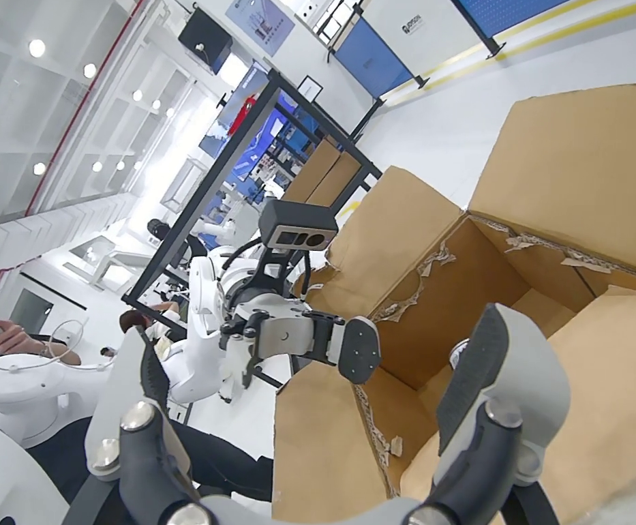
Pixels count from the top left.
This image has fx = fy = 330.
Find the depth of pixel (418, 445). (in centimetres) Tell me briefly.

Pixel (418, 445) sits 33.4 cm from the camera.

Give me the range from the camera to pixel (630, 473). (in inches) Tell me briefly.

Pixel (630, 473) sits 5.5 in from the camera.

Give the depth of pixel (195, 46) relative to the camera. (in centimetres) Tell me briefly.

Seen from the camera, pixel (195, 46) lies at a depth of 355.4 cm.

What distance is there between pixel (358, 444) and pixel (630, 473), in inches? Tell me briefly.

The direct distance between pixel (358, 444) and pixel (630, 473) works out to 8.2 in.

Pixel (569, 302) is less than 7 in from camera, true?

no

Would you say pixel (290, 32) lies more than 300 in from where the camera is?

no

